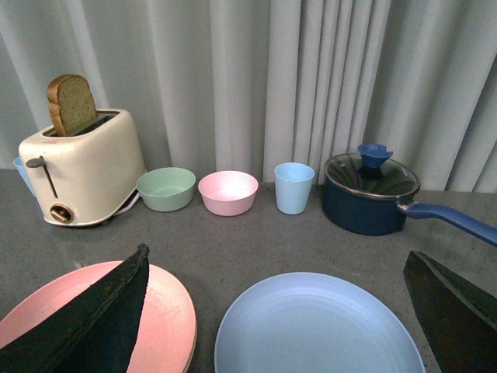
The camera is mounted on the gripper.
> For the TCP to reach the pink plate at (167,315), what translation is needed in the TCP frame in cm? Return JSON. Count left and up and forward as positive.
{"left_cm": 11.1, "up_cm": -25.9, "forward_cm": 18.0}
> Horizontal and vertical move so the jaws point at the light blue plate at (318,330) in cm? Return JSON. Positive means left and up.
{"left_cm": -7.8, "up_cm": -26.9}
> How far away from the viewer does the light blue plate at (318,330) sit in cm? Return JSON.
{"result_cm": 37.9}
